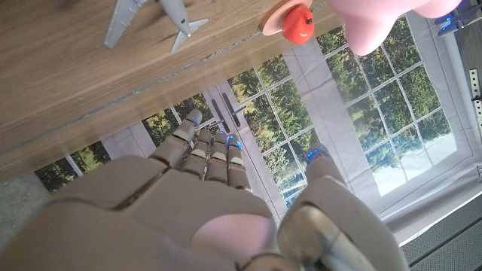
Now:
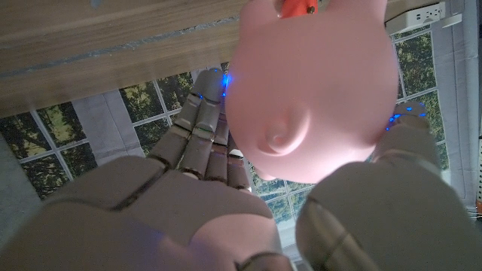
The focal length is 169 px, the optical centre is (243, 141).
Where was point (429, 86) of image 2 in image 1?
[415, 61]
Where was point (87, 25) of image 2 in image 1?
[141, 68]
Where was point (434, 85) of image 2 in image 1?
[419, 60]
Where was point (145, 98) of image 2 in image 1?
[166, 124]
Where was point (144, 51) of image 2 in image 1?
[172, 81]
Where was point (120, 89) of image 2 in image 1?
[143, 121]
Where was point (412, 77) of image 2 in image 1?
[398, 56]
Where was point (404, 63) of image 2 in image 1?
[388, 46]
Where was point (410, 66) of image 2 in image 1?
[394, 48]
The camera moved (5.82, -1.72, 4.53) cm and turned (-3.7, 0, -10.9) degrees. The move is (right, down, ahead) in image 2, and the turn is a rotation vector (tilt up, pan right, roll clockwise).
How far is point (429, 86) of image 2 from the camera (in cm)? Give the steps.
Match in image 1: (415, 61)
Lens distortion: small, but non-square pixels can throw off triangulation
Depth by eye ≈ 62.8 cm
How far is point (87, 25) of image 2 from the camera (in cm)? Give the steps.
Match in image 1: (141, 68)
Lens distortion: small, but non-square pixels can throw off triangulation
Depth by eye ≈ 20.7 cm
